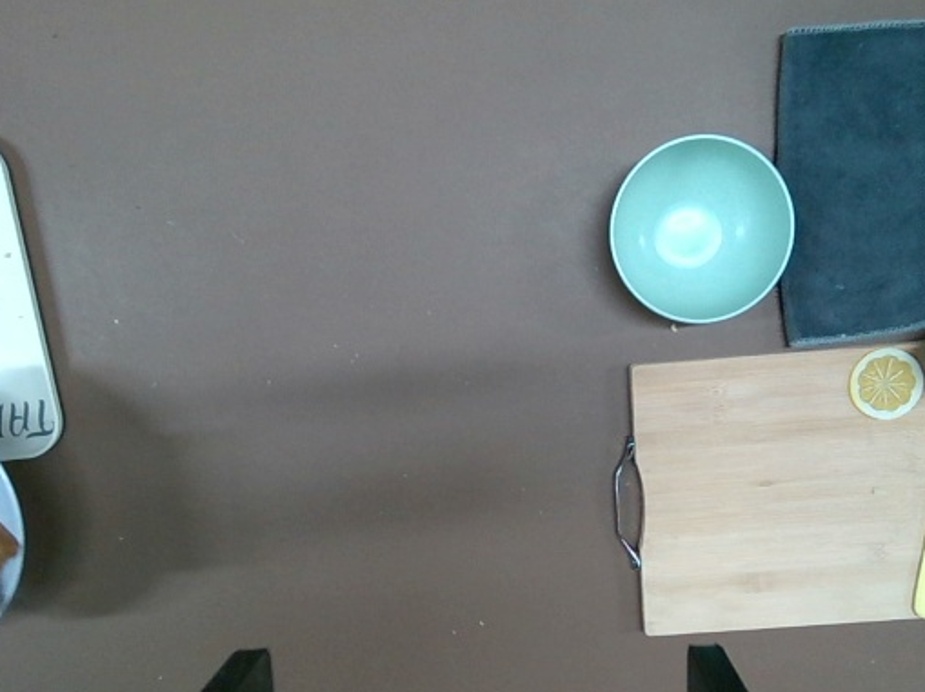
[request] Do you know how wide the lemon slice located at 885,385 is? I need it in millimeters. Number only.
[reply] 60
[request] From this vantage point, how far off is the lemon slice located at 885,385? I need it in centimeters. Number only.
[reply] 56.5
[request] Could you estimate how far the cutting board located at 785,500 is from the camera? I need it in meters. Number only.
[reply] 0.586
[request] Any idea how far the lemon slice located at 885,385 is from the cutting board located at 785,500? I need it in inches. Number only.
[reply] 4.8
